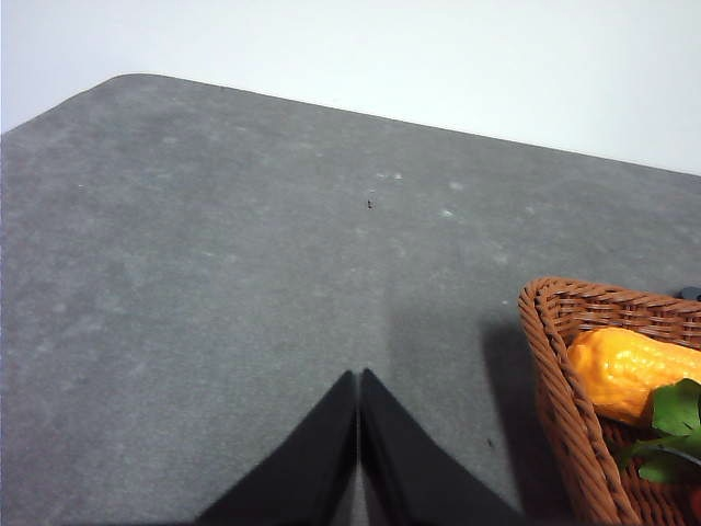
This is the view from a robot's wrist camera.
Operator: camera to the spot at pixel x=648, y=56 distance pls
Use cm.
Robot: About 67.2 cm from the camera.
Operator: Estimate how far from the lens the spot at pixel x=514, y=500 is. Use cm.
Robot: The depth is 24.2 cm.
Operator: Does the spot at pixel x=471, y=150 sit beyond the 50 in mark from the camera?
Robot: no
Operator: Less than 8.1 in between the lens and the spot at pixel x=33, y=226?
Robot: no
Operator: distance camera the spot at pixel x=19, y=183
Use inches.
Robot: 15.7 in from the camera.
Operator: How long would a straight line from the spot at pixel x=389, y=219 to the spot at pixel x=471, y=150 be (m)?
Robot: My estimate is 0.270 m.
